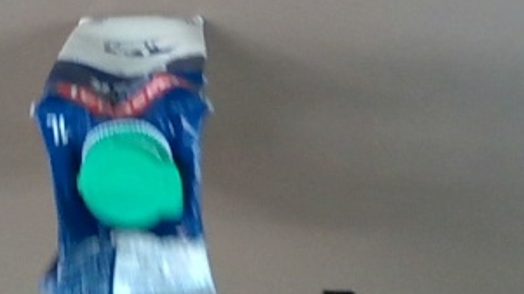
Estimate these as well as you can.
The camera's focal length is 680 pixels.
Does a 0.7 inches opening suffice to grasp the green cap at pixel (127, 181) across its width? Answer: no
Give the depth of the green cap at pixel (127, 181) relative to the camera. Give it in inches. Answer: 8.8 inches
